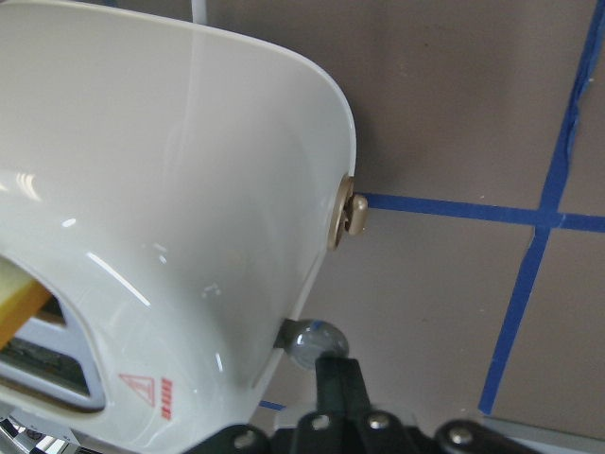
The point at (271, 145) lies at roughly 16.2 cm from the camera.
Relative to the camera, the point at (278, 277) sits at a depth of 15.3 cm.
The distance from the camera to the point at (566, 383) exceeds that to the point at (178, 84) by 13.4 cm.
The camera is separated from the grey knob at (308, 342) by 16.0 cm.
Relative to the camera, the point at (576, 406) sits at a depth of 31.2 cm.
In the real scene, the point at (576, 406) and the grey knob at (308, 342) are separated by 26.0 cm, point to point.
